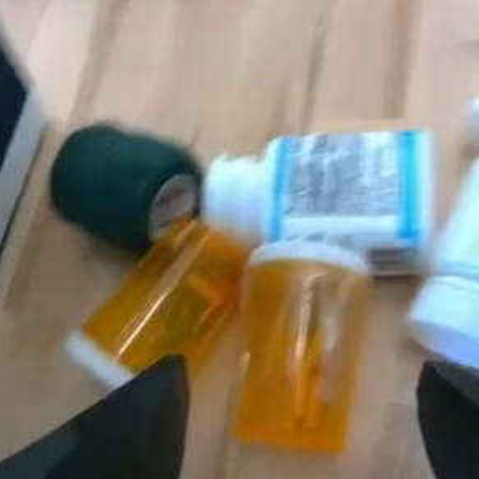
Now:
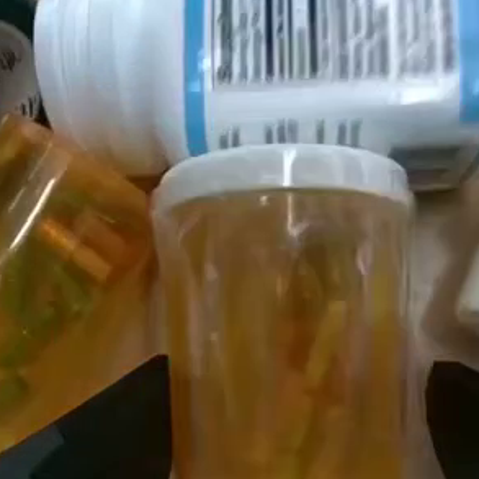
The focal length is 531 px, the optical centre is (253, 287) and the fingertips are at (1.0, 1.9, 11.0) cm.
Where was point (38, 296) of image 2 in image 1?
[181, 312]
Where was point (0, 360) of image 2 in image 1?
[158, 345]
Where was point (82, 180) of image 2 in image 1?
[214, 253]
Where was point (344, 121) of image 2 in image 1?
[345, 235]
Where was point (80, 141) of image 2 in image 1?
[217, 234]
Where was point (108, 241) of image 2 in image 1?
[221, 285]
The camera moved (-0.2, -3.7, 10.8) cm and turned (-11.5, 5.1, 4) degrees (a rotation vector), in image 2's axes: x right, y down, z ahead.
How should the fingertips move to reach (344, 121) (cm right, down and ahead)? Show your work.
Same point in image 1: (345, 235)
Lens distortion: small
Corrected for the turn = (345, 235) rotated by (11.5, -5.1, -4) degrees = (292, 120)
Shift in x = 292 − 344 = -52 px
Pixels from centre = 292 − 253 = 39 px
Depth = (focal length × move right − pixels from centre × move ahead) ÷ shift = (531 × (-0.2) − 39 × 10.8) ÷ (-52) = (-106.2 − 421.2) ÷ (-52) = -527.4 ÷ (-52) = 10.1 cm
Right of the camera = (x − centre x) × depth ÷ focal length = (344 − 253) × 10.1 ÷ 531 = 1.7 cm
Down from the camera = (y − centre y) × depth ÷ focal length = (121 − 287) × 10.1 ÷ 531 = -3.2 cm
From the fingertips = (right, down, depth) − fingertips = (1.7, -3.2, 10.1) − (1.0, 1.9, 11.0) = (0.7, -5.1, -0.9) cm
If I closed now, would that point be between the fingertips? no
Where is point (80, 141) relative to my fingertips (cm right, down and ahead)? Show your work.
Same point in image 1: (217, 234)
Lens distortion: small
Corrected for the turn = (217, 234) rotated by (11.5, -5.1, -4) degrees = (159, 126)
Shift in x = 159 − 80 = 79 px
Pixels from centre = 159 − 253 = -94 px
Depth = (focal length × move right − pixels from centre × move ahead) ÷ shift = (531 × (-0.2) − (-94) × 10.8) ÷ 79 = (-106.2 − (-1015.2)) ÷ 79 = 909 ÷ 79 = 11.5 cm
Right of the camera = (x − centre x) × depth ÷ focal length = (80 − 253) × 11.5 ÷ 531 = -3.7 cm
Down from the camera = (y − centre y) × depth ÷ focal length = (141 − 287) × 11.5 ÷ 531 = -3.2 cm
From the fingertips = (right, down, depth) − fingertips = (-3.7, -3.2, 11.5) − (1.0, 1.9, 11.0) = (-4.7, -5.1, 0.5) cm
If I closed now, would that point be between the fingertips? no
